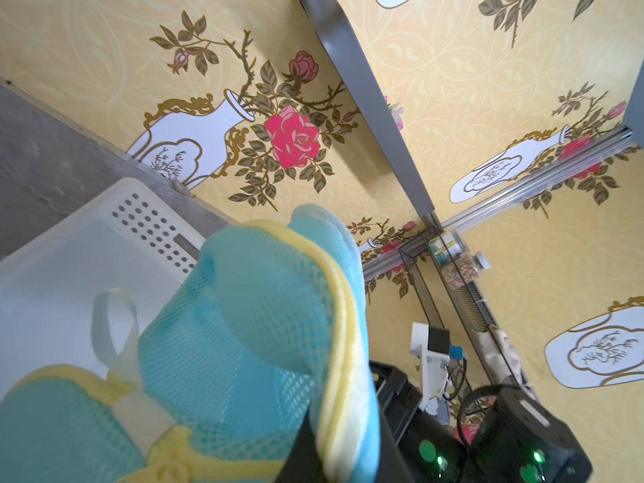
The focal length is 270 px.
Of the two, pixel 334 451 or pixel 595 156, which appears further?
pixel 595 156

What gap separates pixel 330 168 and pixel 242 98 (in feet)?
0.757

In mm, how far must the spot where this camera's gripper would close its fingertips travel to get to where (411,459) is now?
232

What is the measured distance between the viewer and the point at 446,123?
1.919 feet

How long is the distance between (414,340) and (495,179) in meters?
0.658

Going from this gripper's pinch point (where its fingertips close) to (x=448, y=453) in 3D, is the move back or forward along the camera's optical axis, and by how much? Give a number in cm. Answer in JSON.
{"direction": "forward", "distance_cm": 15.1}

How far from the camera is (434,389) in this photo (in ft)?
1.005

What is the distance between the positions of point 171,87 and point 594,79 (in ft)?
2.895

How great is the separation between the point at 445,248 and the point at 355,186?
1.018ft

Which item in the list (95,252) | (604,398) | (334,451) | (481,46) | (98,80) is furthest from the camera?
(604,398)

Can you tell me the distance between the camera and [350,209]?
2.426 feet

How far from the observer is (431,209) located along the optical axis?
543 mm

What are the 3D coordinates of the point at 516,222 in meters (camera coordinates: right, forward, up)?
(0.593, 0.781, 0.054)

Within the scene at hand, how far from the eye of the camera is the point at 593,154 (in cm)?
71.5

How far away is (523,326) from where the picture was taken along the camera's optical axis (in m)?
0.671

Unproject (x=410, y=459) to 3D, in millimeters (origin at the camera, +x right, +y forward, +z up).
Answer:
(85, 258, -195)

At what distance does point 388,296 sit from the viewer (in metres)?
0.919

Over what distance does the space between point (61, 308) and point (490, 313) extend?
84.3 cm

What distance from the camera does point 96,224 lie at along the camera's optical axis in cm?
39.5

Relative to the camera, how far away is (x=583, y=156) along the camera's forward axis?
28.48 inches

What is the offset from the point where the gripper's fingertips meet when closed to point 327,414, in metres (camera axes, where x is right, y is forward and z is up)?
(-0.005, -0.027, 0.007)

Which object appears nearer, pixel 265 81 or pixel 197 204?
pixel 265 81

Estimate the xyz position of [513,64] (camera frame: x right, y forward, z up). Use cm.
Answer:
(38.7, 50.9, 33.5)

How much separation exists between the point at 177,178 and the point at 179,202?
0.206ft

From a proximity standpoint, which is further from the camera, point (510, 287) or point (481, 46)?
point (510, 287)

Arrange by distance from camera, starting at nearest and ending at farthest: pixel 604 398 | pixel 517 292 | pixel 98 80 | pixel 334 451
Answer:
pixel 334 451 < pixel 98 80 < pixel 604 398 < pixel 517 292

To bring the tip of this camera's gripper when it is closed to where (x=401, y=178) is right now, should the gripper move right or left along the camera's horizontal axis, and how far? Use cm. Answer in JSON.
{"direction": "right", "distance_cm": 13.2}
